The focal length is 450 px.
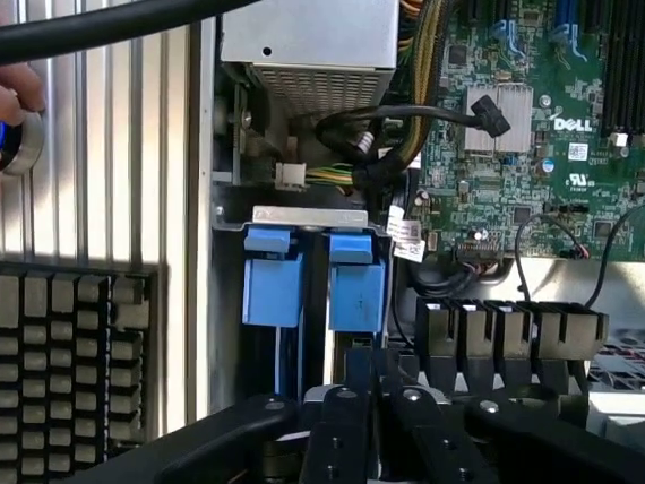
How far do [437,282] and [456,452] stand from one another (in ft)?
0.79

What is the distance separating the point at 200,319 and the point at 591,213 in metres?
0.28

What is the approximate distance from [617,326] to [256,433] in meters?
0.33

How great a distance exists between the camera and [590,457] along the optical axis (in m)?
0.08

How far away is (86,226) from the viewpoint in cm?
33.8

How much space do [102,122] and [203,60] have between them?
21.3 cm

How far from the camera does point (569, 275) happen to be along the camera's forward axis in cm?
32.1

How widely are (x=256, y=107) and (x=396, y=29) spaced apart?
7.0 centimetres

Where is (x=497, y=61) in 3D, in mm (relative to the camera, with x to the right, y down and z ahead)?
(119, -123, 297)

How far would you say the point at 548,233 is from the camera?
309mm

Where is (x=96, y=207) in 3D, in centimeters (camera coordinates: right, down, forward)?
(-16.9, -2.6, 33.5)

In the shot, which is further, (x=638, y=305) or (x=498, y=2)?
(x=638, y=305)

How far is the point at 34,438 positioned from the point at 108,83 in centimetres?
25.9

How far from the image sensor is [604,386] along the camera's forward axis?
24.5cm

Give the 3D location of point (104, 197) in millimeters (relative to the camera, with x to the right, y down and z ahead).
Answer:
(-162, -33, 334)

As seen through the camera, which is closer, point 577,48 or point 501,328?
point 501,328

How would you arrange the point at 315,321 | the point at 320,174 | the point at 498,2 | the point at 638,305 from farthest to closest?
1. the point at 638,305
2. the point at 498,2
3. the point at 320,174
4. the point at 315,321

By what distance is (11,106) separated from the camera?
11.27 inches

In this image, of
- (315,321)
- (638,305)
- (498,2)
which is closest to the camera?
(315,321)

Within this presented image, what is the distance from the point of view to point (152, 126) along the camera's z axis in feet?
1.07

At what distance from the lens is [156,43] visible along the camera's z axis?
32.0 centimetres

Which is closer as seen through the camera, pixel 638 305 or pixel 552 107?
pixel 552 107

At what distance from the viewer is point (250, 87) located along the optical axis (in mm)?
189
